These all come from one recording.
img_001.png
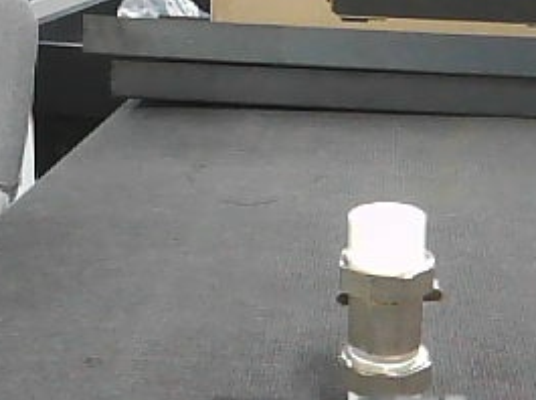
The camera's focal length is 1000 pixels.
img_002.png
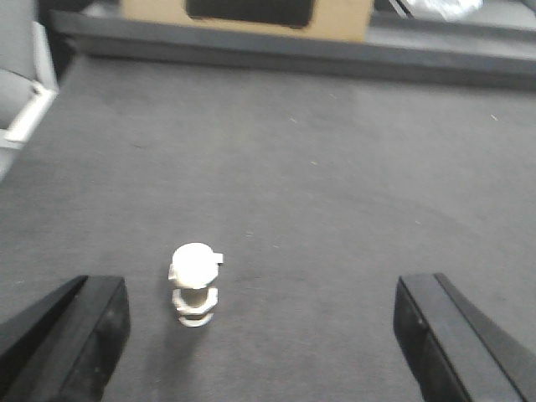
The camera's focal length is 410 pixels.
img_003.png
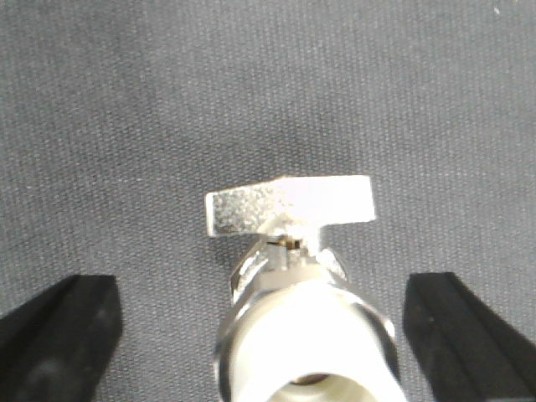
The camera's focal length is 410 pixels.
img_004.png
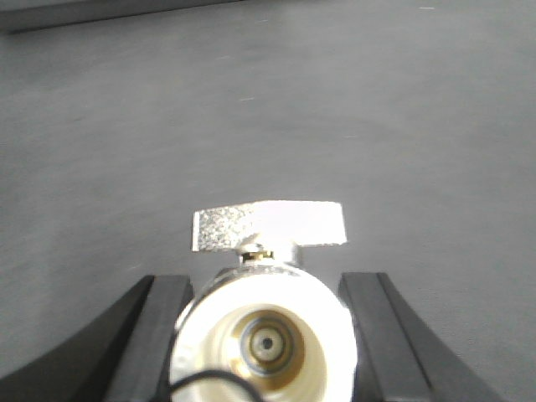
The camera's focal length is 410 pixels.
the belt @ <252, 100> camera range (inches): 26
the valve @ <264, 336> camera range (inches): 4
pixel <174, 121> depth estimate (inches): 25
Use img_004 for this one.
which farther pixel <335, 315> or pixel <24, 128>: pixel <24, 128>
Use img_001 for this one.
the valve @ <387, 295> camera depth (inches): 15
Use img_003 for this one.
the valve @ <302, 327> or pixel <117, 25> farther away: pixel <117, 25>
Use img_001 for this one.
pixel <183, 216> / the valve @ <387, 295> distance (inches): 11
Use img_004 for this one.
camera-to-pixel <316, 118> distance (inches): 24
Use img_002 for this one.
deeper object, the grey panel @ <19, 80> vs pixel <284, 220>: grey panel @ <19, 80>
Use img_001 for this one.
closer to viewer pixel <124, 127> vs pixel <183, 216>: pixel <183, 216>
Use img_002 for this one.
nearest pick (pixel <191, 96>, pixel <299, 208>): pixel <299, 208>
